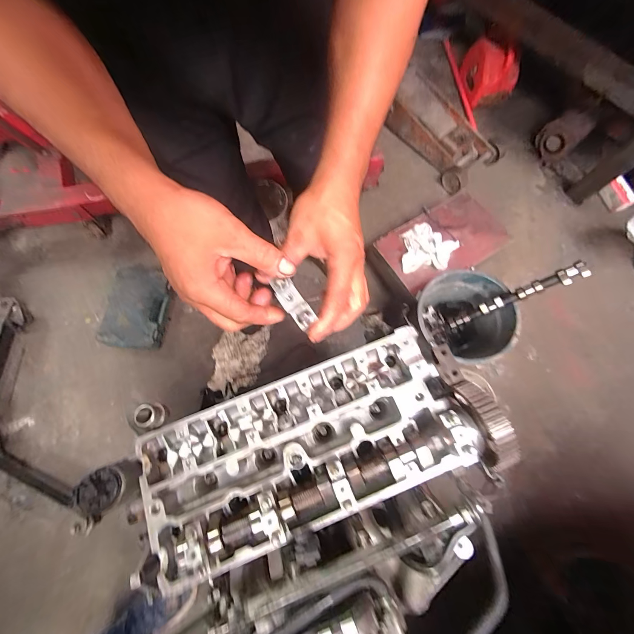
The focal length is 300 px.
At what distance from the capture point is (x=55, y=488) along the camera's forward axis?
2.783 feet

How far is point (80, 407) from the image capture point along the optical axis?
3.101 feet

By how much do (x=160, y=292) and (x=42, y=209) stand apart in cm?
47.4

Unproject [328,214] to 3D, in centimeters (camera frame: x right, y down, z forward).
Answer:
(1.0, -9.4, 27.2)

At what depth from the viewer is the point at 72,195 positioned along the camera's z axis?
39.05 inches

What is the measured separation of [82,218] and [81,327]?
0.377 meters

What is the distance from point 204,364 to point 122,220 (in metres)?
0.698

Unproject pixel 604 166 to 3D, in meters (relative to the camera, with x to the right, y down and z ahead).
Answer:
(1.102, -0.577, 1.150)

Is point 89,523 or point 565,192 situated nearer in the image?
point 89,523

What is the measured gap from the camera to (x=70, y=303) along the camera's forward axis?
3.480ft

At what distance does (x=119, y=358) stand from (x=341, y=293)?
1.025m

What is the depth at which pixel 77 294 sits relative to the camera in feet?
3.509

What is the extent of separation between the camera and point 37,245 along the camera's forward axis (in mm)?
1148

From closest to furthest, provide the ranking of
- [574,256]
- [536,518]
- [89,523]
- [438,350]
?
1. [438,350]
2. [89,523]
3. [536,518]
4. [574,256]

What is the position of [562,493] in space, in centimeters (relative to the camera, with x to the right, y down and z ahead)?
(74.6, 53.9, 92.2)

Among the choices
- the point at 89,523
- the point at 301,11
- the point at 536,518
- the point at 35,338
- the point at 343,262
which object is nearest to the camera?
the point at 343,262

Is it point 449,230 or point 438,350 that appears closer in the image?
point 438,350

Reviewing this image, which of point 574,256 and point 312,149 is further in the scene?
point 574,256

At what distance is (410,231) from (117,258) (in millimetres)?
1054

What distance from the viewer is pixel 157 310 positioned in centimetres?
100.0

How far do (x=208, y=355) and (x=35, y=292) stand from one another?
693 mm

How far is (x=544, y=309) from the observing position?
1044 millimetres

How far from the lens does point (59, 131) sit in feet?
0.728
